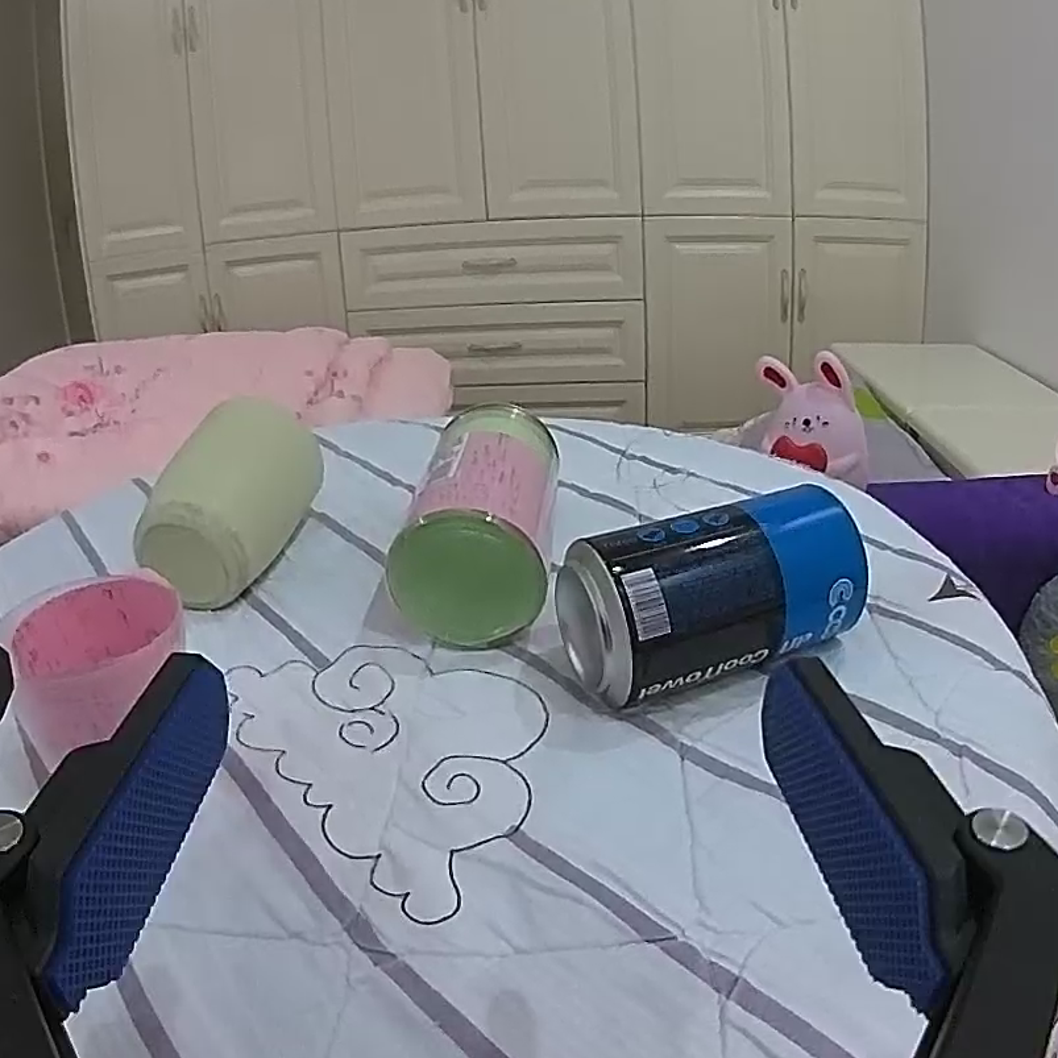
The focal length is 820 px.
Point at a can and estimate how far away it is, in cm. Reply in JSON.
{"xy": [677, 601], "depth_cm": 27.2}
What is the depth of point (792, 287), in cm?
201.9
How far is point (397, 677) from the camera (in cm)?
31.7
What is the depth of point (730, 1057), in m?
0.150
